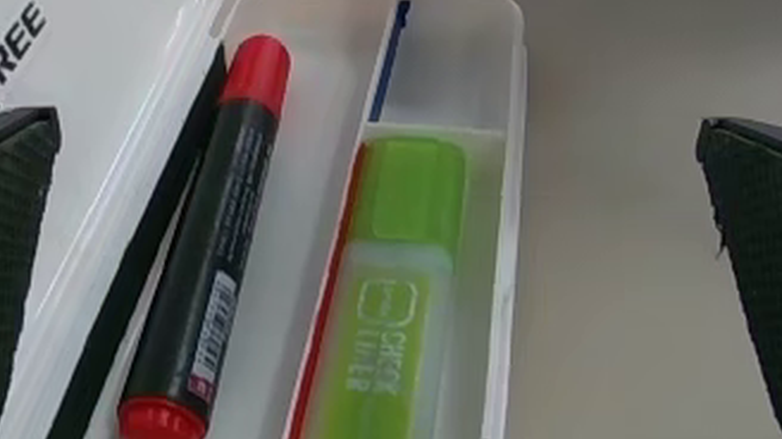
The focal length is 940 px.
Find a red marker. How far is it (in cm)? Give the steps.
Position in the image: (184, 342)
Endpoints: (174, 236), (243, 257)
Apparent size = sqrt((243 - 174)^2 + (257 - 236)^2) = 72 px
True size ≈ 1.6 cm
Depth = focal length * true size / apparent size = 940 * 1.6 / 72 = 20.9 cm
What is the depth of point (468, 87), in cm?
26.3
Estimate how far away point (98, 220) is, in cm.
21.7
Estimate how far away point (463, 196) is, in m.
0.226
